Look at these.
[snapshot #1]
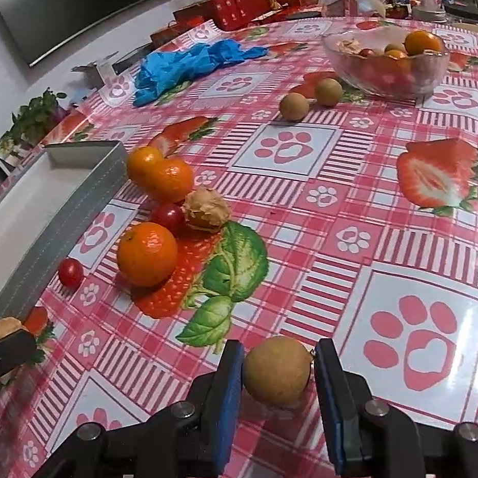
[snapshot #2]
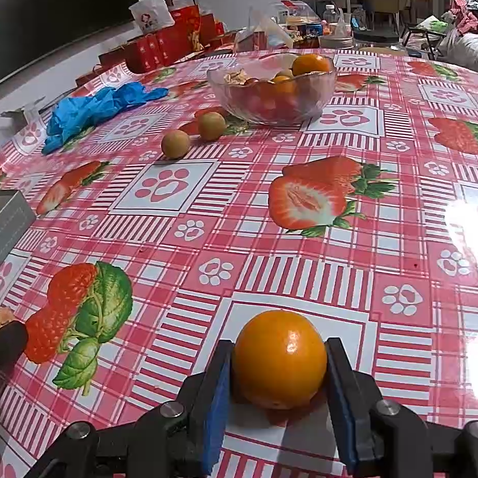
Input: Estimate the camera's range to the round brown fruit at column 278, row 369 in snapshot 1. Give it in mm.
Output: 106
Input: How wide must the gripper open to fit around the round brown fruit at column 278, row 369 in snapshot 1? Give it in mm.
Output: 24
